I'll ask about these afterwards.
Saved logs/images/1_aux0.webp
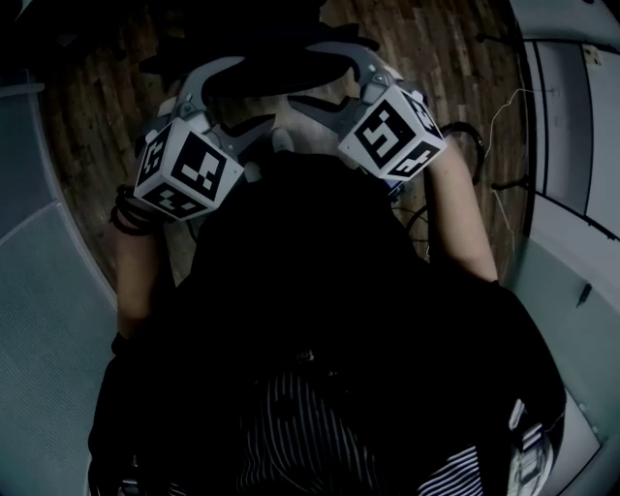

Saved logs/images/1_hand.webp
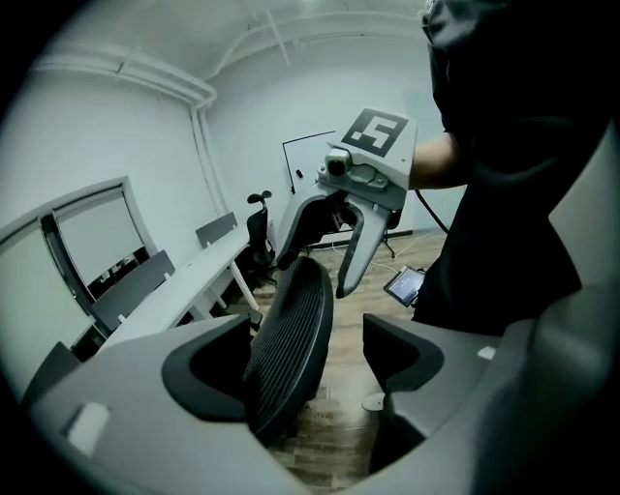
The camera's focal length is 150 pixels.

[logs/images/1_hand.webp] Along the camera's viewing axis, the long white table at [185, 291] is 83 cm out.
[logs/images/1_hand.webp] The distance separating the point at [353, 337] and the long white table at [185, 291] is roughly 136 cm.
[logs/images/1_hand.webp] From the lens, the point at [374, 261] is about 193 cm away.
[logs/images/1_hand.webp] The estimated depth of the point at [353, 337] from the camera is 109 cm.
